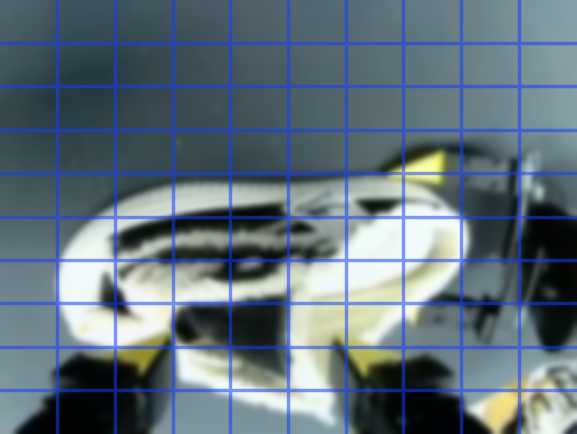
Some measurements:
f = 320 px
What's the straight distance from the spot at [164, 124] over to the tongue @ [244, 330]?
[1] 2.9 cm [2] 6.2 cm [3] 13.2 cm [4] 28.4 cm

[3] 13.2 cm

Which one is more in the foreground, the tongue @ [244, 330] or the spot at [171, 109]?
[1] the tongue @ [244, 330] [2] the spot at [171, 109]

[1] the tongue @ [244, 330]

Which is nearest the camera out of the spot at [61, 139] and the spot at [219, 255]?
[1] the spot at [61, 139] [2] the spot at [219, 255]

[2] the spot at [219, 255]

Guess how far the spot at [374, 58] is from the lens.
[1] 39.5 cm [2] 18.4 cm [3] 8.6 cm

[2] 18.4 cm

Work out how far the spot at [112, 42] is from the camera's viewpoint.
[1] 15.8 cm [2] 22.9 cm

[1] 15.8 cm

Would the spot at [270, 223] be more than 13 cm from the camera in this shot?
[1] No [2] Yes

[2] Yes

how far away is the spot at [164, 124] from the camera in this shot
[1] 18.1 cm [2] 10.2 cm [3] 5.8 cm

[1] 18.1 cm

